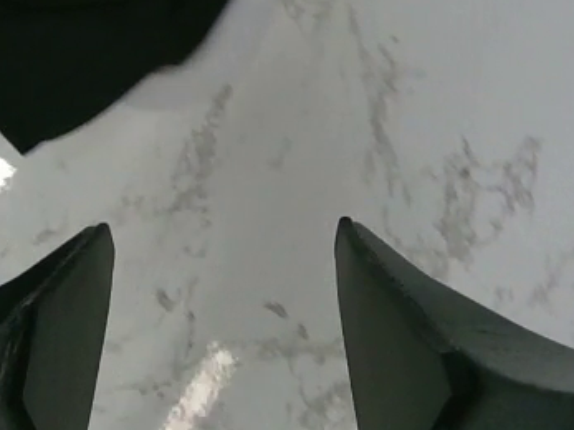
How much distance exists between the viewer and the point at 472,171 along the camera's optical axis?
0.40 meters

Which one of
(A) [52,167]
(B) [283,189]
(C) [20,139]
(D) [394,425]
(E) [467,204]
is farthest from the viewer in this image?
(E) [467,204]

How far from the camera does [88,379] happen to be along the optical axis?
0.12 m

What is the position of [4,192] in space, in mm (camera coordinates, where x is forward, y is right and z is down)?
(320, -145, -11)

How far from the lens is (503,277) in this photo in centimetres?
41.0

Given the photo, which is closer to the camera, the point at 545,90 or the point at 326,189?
the point at 326,189

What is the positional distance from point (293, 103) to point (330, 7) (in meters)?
0.06

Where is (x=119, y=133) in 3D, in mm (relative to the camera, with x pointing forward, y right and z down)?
(335, -89, -43)

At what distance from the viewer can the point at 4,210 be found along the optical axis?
320 mm

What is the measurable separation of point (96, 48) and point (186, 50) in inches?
1.38

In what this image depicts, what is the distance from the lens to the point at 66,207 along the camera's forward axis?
33.0 cm

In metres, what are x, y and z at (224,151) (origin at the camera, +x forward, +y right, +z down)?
(0.353, -0.035, -0.035)

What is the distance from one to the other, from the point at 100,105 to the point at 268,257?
0.16 meters

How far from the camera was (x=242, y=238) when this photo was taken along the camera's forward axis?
0.36 m

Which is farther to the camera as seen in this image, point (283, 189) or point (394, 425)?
point (283, 189)

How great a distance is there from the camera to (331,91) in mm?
370

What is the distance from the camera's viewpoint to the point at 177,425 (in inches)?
13.96

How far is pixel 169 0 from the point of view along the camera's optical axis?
0.24 metres

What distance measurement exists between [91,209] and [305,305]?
0.13 m

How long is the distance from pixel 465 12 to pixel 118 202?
0.23 meters

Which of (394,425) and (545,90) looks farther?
(545,90)

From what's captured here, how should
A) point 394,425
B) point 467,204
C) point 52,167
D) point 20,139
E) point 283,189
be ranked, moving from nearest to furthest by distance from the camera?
point 394,425 → point 20,139 → point 52,167 → point 283,189 → point 467,204
